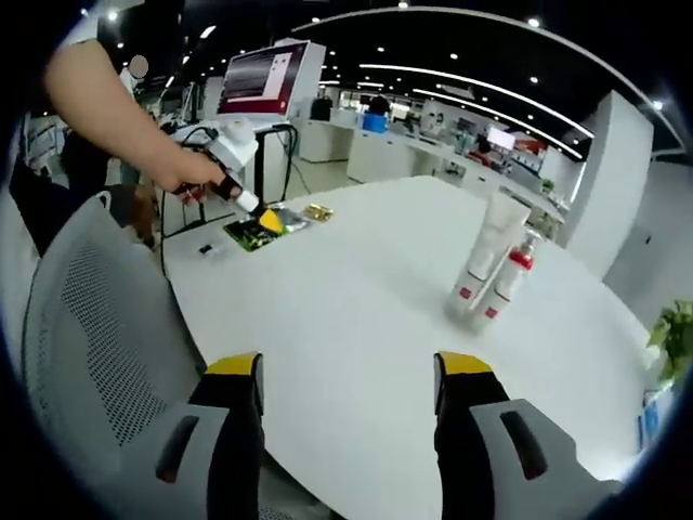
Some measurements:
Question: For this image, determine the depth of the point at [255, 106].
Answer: Looks like 501 mm.

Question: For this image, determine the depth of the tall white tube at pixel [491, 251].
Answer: Looks like 253 mm.

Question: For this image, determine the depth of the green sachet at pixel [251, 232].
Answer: Looks like 404 mm.

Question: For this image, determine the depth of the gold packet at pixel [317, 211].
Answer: Looks like 515 mm.

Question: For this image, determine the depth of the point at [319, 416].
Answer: Looks like 181 mm.

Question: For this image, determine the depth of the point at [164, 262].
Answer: Looks like 297 mm.

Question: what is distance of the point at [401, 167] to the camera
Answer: Approximately 2649 mm.

